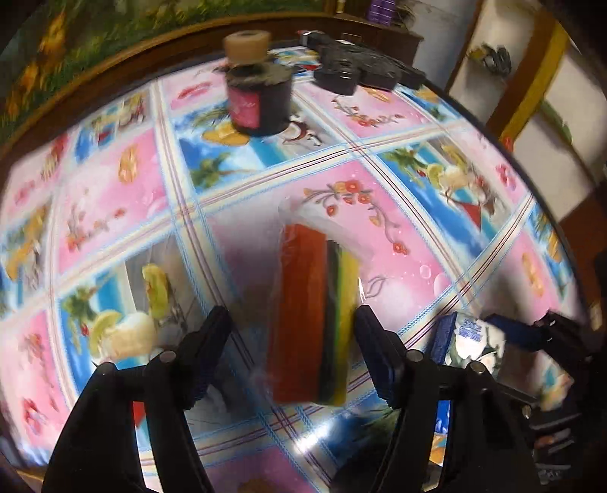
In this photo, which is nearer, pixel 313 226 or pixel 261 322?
pixel 261 322

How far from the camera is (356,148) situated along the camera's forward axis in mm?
183

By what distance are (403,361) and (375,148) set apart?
17.6 centimetres

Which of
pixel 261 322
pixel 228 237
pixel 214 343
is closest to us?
pixel 214 343

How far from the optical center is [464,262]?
0.465ft

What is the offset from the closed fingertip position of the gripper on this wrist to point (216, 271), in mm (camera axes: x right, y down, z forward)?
(-44, -22, 2)

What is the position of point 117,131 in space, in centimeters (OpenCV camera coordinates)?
(-20.8, -14.0, 19.5)

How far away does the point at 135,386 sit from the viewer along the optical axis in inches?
2.31

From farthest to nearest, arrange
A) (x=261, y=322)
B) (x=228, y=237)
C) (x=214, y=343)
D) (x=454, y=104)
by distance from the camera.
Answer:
(x=454, y=104)
(x=228, y=237)
(x=261, y=322)
(x=214, y=343)

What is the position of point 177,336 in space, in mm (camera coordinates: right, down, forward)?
(-64, 50, 114)

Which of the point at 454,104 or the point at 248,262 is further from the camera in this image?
the point at 454,104

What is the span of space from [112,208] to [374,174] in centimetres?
21.5

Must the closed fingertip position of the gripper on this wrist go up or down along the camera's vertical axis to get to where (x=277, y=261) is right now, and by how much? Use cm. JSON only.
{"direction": "up", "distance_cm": 2.8}

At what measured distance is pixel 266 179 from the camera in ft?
0.533

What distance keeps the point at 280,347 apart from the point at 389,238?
3.91 inches

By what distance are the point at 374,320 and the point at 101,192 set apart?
0.234 metres

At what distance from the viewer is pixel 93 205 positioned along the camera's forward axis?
0.492ft

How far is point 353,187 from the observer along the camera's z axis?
164 millimetres

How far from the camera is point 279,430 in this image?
3.78 inches

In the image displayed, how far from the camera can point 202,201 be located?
15.3cm

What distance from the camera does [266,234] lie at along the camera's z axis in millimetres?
144

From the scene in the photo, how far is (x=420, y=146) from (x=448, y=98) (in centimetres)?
19.8

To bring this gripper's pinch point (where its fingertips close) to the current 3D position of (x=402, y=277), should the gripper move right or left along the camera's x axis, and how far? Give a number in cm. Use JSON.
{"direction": "right", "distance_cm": 7.0}

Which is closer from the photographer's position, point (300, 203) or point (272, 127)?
point (300, 203)

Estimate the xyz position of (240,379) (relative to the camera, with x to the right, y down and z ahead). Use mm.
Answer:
(-27, 68, 107)

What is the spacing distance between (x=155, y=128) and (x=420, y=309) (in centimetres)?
28.5

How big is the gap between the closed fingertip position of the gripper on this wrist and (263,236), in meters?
0.048
